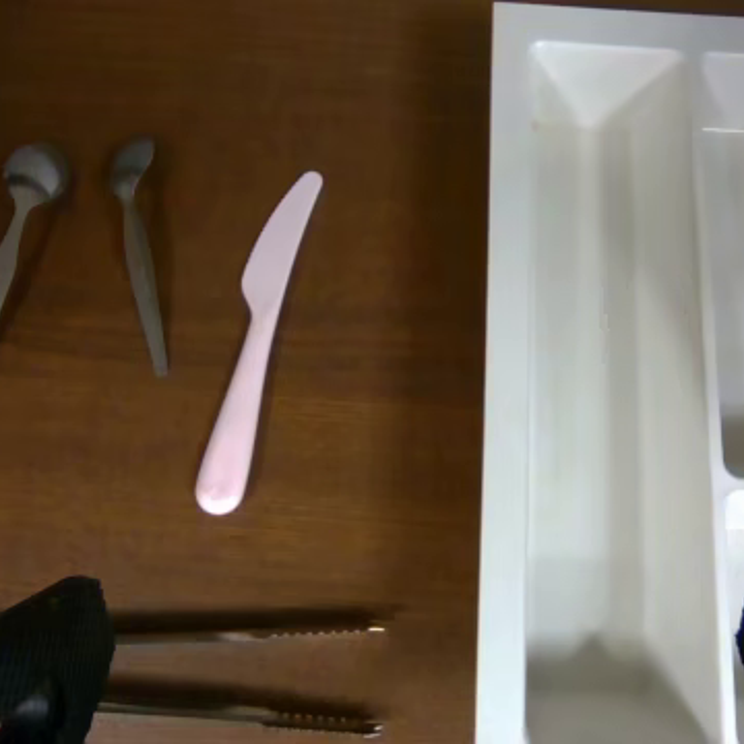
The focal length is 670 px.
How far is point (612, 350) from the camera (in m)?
0.323
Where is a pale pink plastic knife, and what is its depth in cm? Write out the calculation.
Pixel: (228, 457)
Edges: (211, 513), (293, 185)
Apparent size = sqrt((293 - 211)^2 + (513 - 185)^2) = 338 px
True size: about 16.5 cm
Depth = focal length * true size / apparent size = 670 * 16.5 / 338 = 32.7 cm
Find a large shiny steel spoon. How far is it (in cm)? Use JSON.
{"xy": [36, 166], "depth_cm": 33.1}
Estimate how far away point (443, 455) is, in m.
0.310
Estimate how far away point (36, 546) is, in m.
0.296
